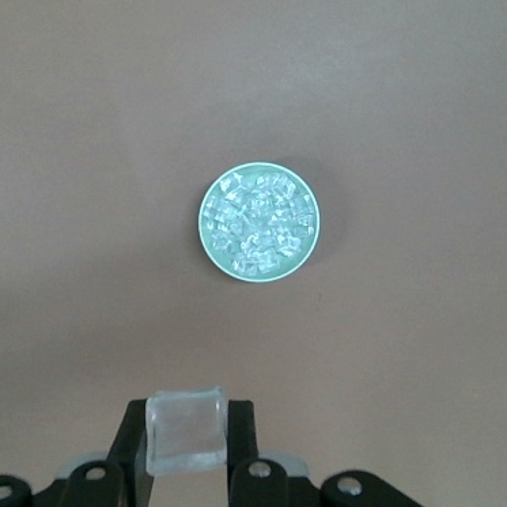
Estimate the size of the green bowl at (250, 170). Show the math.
Real span ≈ 13.5 cm
Edge pixels: (199, 222), (320, 222)
Span in pixels = 320 − 199 = 121 px
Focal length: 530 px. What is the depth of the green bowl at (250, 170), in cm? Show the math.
Depth = focal length × real span ÷ span in pixels = 530 × 13.5 ÷ 121 = 59.1 cm
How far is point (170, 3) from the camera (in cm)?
59.5
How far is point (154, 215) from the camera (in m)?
0.637
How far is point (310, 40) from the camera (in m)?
0.598
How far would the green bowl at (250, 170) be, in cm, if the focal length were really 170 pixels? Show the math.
Depth = focal length × real span ÷ span in pixels = 170 × 13.5 ÷ 121 = 19.0 cm
